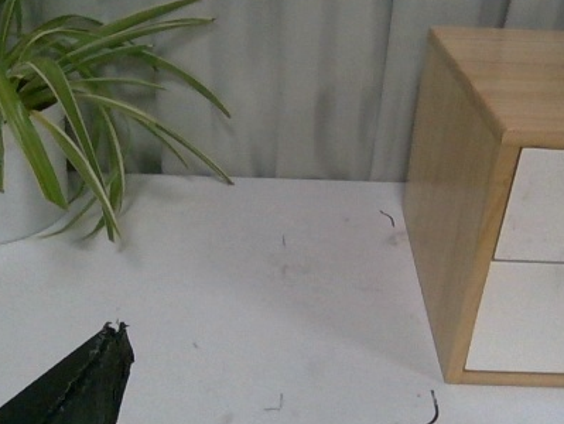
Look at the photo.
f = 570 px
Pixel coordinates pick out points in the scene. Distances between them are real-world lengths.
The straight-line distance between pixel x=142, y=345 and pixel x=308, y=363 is 135 millimeters.
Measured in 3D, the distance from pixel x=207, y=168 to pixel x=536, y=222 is 439 millimeters.
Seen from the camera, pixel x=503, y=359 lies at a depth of 409 millimeters.
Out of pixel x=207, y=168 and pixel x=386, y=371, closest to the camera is pixel x=386, y=371.
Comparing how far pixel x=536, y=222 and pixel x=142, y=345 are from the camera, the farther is pixel x=142, y=345.
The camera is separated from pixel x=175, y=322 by 479 millimeters.
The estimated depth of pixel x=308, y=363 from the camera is 441 millimeters.
